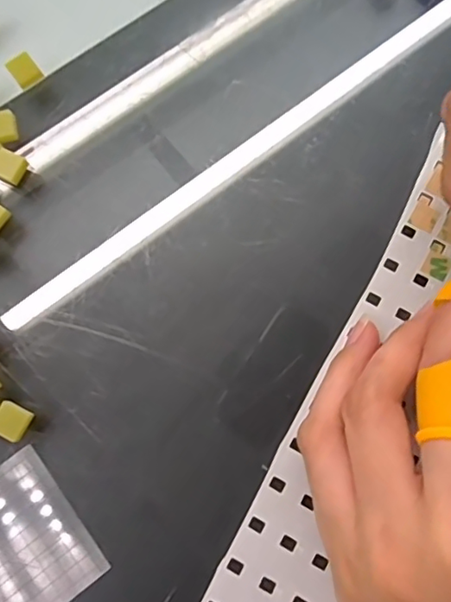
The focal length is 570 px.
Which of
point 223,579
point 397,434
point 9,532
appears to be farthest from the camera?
point 9,532

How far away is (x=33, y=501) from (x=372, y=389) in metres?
2.494

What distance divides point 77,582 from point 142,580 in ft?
0.956

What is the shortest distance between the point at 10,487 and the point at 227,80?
2019 mm

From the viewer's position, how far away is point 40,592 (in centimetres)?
236.0

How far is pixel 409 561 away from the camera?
14.4cm

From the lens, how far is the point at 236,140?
1.020 metres

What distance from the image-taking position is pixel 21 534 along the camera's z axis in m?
2.364

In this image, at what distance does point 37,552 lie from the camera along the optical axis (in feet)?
7.860

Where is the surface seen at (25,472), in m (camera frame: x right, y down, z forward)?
(-0.814, 0.697, 2.400)

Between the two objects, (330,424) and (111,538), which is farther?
(111,538)

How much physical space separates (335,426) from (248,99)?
90.3cm

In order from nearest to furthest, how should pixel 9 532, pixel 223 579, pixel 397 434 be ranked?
pixel 397 434 → pixel 223 579 → pixel 9 532

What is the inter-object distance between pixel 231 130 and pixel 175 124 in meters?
0.098

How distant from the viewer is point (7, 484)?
7.836ft

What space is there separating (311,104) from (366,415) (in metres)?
0.699

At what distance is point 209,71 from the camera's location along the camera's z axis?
0.945 metres

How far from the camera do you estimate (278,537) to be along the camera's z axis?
19.0 centimetres

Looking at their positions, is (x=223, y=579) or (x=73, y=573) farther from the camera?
(x=73, y=573)

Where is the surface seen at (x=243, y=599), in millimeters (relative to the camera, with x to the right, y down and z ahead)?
(6, 97, 187)

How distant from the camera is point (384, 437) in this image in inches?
6.22

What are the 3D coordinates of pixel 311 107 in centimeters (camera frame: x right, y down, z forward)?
(12.0, -27.0, 77.9)

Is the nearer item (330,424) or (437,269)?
(330,424)
